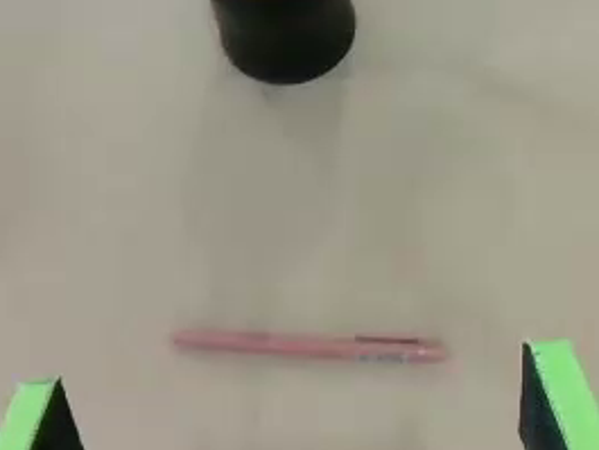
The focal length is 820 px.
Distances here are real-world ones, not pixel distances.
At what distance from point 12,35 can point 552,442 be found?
472 millimetres

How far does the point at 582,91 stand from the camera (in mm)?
450

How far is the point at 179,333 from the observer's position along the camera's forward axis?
43.2 cm

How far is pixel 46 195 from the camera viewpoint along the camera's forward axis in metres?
0.467

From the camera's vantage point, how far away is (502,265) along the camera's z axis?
1.399 ft

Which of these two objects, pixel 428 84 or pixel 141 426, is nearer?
pixel 141 426

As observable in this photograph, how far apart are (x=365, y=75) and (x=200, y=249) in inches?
5.42

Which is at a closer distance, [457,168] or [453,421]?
[453,421]

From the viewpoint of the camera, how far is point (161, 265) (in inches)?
17.58

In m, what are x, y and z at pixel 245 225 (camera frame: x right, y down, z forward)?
(-0.030, 0.000, 0.449)

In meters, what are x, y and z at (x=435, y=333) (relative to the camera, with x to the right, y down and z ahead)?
(0.070, 0.057, 0.420)

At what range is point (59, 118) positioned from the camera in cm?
48.1

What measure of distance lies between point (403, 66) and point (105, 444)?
27.0 cm

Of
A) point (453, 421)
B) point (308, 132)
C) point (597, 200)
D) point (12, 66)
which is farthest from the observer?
point (12, 66)

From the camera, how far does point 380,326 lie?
424 mm

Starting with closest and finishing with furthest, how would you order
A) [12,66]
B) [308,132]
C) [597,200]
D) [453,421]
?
[453,421], [597,200], [308,132], [12,66]

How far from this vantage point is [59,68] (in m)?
0.492

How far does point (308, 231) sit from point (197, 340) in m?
0.083

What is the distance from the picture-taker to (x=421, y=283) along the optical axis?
0.428m

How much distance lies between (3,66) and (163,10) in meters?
0.111

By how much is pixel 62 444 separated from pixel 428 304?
0.997 feet

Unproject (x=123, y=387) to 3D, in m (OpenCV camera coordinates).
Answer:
(-0.094, 0.088, 0.428)

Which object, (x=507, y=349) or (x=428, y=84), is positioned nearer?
(x=507, y=349)
